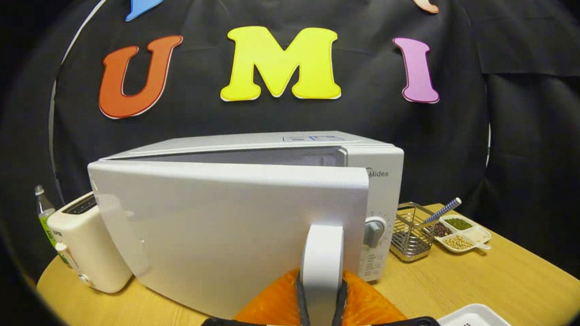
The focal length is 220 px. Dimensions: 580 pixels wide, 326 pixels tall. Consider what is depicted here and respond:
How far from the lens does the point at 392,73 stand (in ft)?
1.91

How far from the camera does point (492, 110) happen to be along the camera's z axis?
1.956 feet

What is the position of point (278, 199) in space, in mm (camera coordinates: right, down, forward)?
(-7, 26, 133)

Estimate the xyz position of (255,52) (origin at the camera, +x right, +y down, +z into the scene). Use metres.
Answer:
(-0.112, -0.360, 0.545)

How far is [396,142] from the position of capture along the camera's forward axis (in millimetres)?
613

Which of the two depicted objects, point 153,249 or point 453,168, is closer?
point 153,249

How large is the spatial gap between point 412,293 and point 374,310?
0.824 feet

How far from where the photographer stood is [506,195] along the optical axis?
21.23 inches

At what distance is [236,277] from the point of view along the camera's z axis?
154mm

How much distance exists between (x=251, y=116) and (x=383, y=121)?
1.265ft

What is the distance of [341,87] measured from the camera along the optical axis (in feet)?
1.91

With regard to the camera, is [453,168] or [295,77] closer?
[295,77]

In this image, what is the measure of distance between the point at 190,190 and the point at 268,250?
0.07 meters

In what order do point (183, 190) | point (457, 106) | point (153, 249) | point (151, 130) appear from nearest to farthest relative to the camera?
1. point (183, 190)
2. point (153, 249)
3. point (151, 130)
4. point (457, 106)

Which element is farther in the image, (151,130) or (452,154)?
(452,154)

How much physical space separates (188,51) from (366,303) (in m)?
0.71

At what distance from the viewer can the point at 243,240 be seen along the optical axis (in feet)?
0.47

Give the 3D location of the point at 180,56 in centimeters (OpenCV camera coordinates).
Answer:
(-33.5, -35.5, 50.6)

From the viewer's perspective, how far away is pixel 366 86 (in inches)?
22.99

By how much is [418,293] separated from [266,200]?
0.962ft

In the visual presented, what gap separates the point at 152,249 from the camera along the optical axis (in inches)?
6.66

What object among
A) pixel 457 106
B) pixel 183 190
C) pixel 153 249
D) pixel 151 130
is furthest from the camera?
pixel 457 106

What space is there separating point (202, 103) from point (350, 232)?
55.1 cm
